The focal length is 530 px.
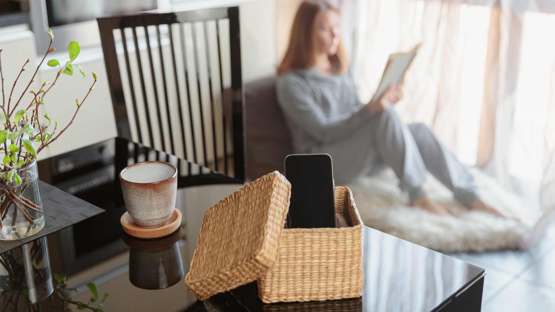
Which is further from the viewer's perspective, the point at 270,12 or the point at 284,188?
the point at 270,12

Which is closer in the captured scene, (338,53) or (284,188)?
(284,188)

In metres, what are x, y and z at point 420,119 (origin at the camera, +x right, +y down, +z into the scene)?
(0.64, -0.16, 2.38)

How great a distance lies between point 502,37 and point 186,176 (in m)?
1.52

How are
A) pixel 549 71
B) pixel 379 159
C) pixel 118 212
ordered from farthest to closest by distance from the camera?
pixel 379 159 > pixel 549 71 > pixel 118 212

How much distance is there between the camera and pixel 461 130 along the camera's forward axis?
2270 mm

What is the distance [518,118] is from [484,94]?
16 cm

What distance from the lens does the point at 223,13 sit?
1.40m

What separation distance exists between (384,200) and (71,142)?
1.33 m

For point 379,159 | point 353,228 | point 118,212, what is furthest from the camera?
point 379,159

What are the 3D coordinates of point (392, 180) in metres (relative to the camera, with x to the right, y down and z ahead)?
(0.54, 0.11, 2.49)

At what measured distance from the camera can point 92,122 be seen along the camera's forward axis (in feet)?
6.94

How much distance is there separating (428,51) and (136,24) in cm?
136

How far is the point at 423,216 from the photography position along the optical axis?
2240 mm

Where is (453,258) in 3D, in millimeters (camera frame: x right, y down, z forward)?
(261, 153, 789)

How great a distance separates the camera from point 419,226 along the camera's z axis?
7.13ft

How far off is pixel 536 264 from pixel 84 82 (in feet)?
6.03

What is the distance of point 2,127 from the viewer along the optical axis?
1.10m

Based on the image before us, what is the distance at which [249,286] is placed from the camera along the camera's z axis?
72cm

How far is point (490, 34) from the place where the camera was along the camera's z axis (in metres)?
2.08

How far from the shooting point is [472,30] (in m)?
2.11

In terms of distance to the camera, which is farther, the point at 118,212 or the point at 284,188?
the point at 118,212

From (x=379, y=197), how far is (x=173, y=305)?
1.79 metres
